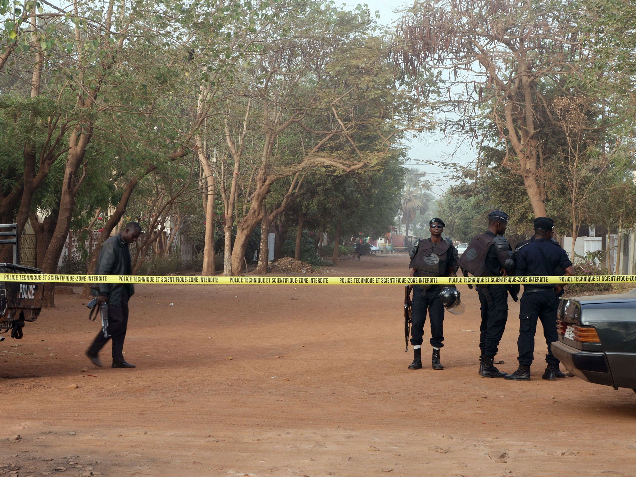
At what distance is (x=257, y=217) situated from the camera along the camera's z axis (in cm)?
2883

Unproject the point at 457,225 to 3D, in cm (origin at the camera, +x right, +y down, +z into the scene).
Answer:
(1503, -139, 7212)

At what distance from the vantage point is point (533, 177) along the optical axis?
24.0 m

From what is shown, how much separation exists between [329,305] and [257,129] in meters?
10.9

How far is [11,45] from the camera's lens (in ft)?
35.3

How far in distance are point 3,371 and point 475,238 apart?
18.9ft

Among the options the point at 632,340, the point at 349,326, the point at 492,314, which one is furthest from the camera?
the point at 349,326

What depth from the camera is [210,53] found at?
49.1 ft

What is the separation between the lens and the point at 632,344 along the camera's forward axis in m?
5.43

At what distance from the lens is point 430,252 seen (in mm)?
8148

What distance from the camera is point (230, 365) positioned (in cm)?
861

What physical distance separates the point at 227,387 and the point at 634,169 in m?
18.7

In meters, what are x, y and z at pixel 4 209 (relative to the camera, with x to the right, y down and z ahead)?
(-7.66, -0.72, 16.36)

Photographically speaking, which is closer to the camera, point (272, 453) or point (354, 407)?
point (272, 453)

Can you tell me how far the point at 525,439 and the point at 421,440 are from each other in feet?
2.54

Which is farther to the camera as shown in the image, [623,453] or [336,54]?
[336,54]

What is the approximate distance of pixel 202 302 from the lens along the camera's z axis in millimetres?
19594

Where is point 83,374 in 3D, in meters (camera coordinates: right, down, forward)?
(-2.72, 1.57, 7.75)

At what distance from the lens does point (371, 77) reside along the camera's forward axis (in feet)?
84.5

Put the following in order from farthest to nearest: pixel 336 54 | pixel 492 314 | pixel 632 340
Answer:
pixel 336 54 > pixel 492 314 > pixel 632 340

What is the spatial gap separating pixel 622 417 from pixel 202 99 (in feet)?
40.2

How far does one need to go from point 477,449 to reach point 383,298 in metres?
17.3

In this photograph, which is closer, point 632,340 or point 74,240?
point 632,340
